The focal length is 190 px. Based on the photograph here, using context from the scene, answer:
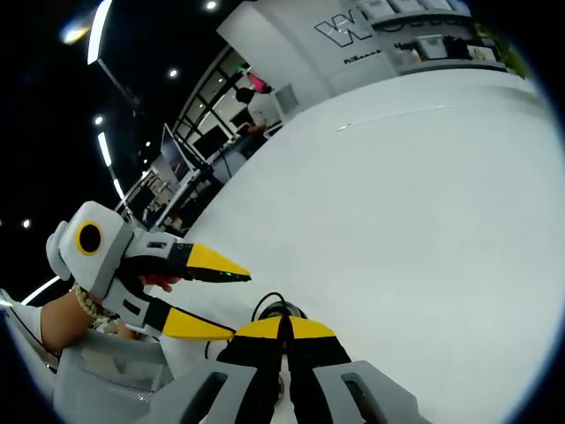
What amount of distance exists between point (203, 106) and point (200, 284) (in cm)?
466.4

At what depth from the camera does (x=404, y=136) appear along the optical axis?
22.7 centimetres

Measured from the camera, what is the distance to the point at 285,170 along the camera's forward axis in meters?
0.402

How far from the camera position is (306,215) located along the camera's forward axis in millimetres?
240

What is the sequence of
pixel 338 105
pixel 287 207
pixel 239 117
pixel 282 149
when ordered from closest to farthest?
pixel 287 207 → pixel 282 149 → pixel 338 105 → pixel 239 117

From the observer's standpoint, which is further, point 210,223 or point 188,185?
point 188,185

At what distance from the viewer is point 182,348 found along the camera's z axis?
194mm

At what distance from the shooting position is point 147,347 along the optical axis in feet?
0.709

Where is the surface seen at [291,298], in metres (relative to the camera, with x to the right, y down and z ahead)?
(0.006, 0.068, 0.164)

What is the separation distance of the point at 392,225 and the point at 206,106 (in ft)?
15.375

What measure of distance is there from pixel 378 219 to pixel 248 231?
8.07 inches

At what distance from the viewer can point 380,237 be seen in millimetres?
151

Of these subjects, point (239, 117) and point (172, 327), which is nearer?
point (172, 327)

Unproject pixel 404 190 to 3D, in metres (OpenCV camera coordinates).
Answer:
(0.127, -0.036, 0.166)

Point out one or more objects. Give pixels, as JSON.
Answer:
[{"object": "part-lifted ring", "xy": [278, 308]}]

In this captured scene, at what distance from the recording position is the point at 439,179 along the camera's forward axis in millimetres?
142

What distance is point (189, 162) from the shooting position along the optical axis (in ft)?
1.959

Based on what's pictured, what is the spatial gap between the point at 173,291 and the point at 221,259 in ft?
1.018
